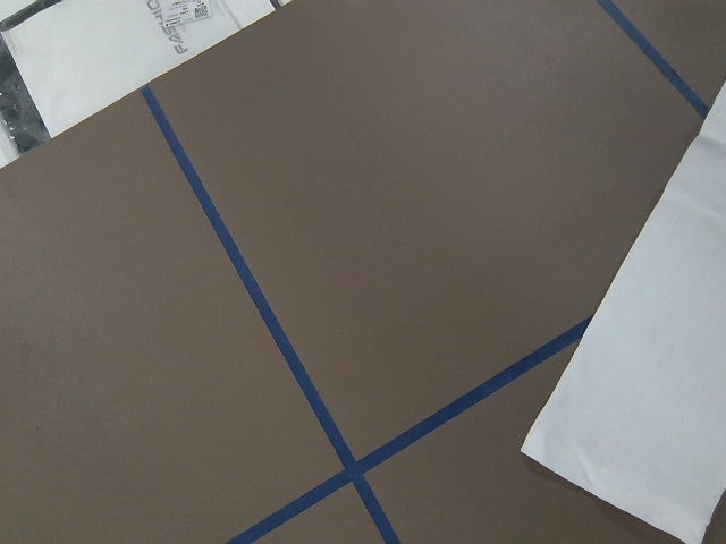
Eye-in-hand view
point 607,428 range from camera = 15in
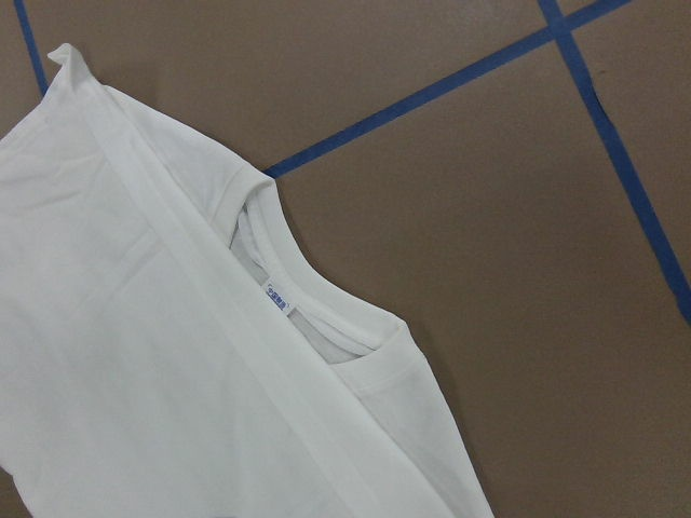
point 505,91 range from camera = 13in
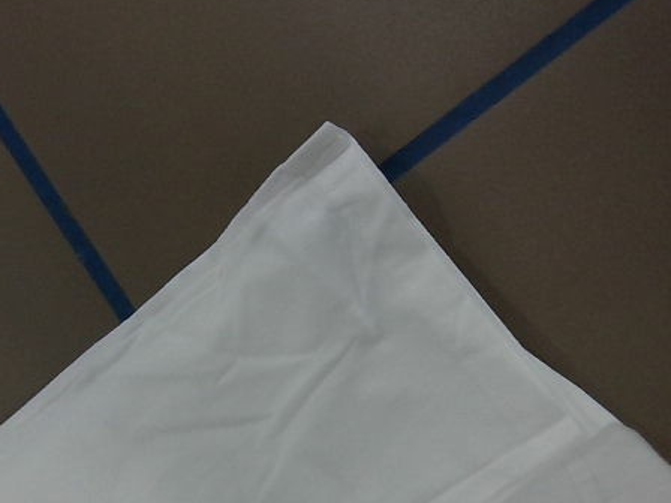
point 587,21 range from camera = 12in
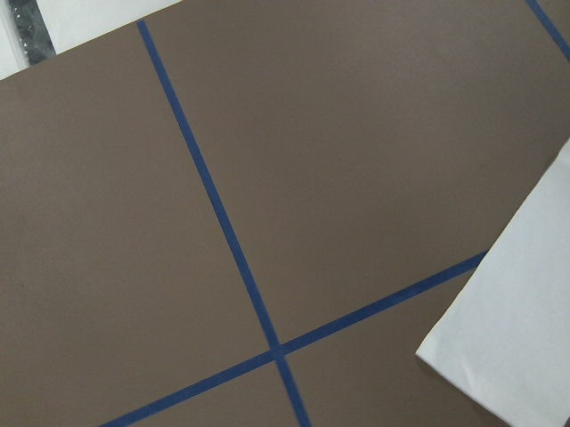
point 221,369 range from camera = 15in
